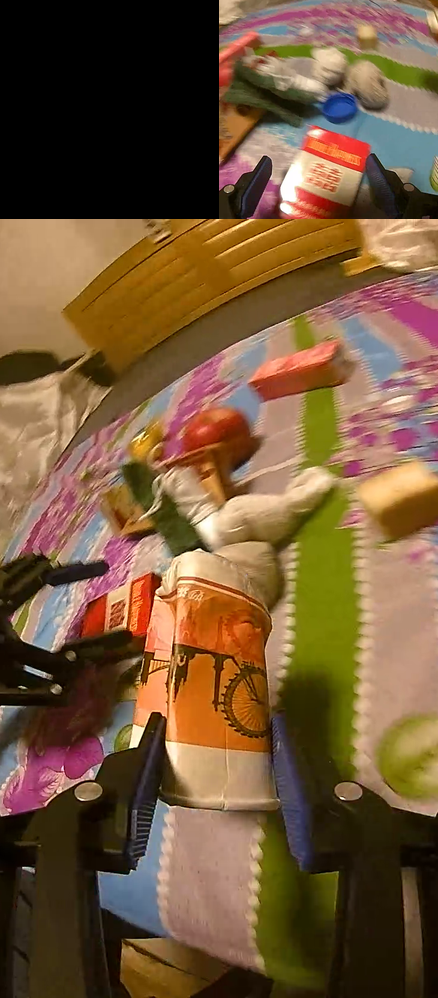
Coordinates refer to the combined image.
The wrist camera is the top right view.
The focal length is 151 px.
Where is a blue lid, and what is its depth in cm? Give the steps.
Location: (338, 107)
Edges: (321, 111), (356, 104)
Span in the image = √((356 - 321)² + (111 - 104)²) = 36 px
True span ≈ 3.8 cm
Distance from the camera = focal length × true span / span in the image = 151 × 3.8 / 36 = 15.9 cm
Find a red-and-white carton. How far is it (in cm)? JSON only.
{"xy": [325, 183], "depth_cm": 10.4}
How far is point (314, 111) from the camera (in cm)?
17.1
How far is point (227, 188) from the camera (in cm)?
6.5
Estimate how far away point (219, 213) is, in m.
0.047
